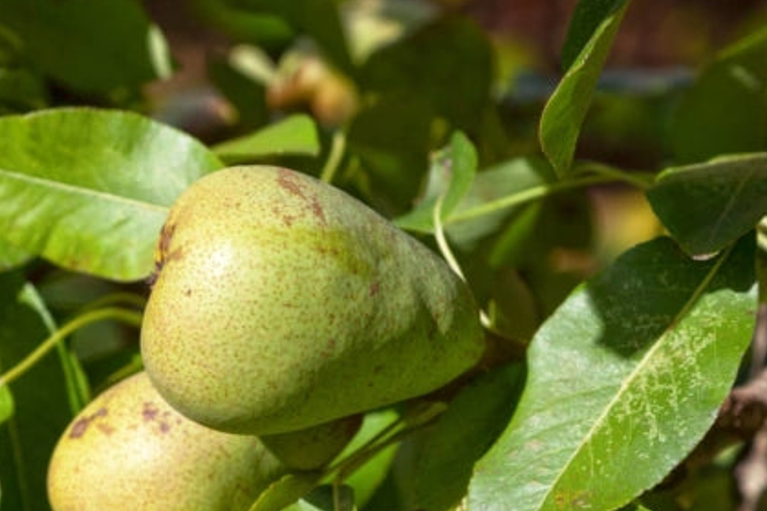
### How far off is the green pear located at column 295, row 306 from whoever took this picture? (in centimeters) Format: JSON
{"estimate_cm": 53.0}

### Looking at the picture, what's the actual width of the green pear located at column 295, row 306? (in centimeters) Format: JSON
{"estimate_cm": 5.9}

